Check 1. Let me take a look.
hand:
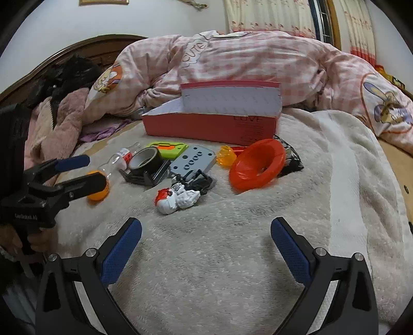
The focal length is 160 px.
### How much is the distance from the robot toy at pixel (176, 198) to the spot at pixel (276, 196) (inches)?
3.7 in

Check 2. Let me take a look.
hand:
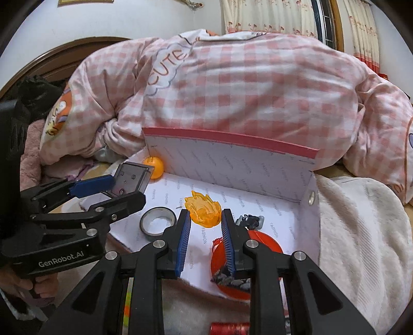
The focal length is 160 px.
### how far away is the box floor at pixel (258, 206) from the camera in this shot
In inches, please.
8.3 in

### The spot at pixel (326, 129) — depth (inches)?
6.8 in

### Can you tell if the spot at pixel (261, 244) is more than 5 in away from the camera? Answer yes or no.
no

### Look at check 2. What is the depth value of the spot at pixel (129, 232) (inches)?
7.4 in

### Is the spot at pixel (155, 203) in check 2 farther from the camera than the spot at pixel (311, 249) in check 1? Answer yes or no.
yes

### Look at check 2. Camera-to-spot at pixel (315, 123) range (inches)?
6.9 in

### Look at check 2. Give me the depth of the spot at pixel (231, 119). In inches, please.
8.0 in

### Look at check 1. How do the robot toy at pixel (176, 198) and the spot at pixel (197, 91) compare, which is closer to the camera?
the robot toy at pixel (176, 198)

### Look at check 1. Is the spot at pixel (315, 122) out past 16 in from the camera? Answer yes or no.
no

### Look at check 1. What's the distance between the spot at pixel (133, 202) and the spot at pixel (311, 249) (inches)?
6.6 in

